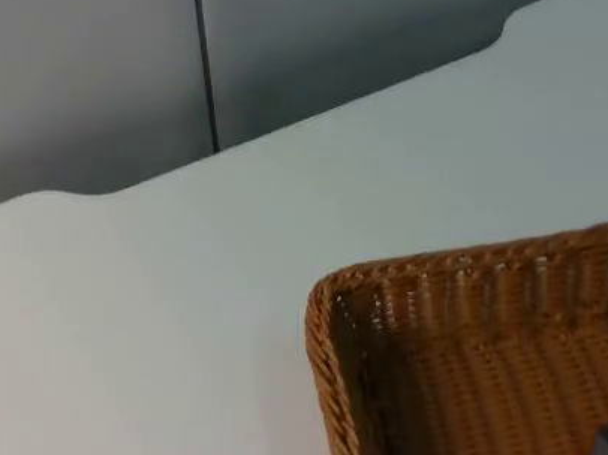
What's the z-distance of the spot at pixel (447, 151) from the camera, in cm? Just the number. 70.1
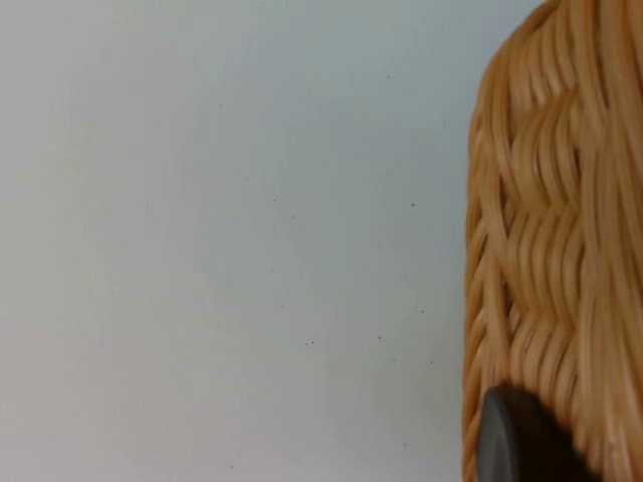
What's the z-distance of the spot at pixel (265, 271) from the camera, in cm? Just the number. 26.6
